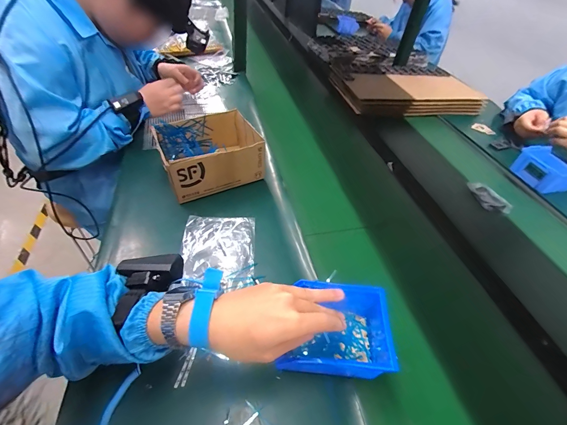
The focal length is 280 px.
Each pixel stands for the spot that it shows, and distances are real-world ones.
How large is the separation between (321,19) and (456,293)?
1.896 m

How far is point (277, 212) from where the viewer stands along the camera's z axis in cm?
60.0

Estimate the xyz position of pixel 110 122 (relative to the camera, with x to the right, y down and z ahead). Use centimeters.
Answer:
(-40.0, -20.7, 65.3)

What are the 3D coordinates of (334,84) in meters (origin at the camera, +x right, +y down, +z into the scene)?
(0.183, -0.461, 1.022)

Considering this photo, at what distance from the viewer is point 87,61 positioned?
25.22 inches

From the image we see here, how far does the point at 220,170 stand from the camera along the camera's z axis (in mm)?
570

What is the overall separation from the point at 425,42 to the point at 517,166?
1032 millimetres

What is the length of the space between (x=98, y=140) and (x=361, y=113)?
2.439 feet

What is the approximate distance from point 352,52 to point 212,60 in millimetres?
621

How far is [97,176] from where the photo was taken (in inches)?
30.20

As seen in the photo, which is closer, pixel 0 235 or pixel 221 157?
pixel 221 157

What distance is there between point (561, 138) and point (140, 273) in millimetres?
1095

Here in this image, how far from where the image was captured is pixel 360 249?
56.1 cm

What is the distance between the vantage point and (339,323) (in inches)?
12.75

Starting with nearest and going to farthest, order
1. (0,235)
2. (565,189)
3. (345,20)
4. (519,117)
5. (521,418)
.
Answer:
(521,418), (565,189), (519,117), (0,235), (345,20)

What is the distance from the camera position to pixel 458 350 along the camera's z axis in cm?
46.7

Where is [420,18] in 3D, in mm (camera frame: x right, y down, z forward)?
(524, -741, 1083)

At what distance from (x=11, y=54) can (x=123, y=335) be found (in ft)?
1.939

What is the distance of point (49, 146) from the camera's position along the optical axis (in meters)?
0.575

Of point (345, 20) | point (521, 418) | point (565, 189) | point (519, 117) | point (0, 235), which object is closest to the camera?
point (521, 418)

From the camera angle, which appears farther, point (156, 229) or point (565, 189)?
point (565, 189)

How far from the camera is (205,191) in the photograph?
0.591 meters
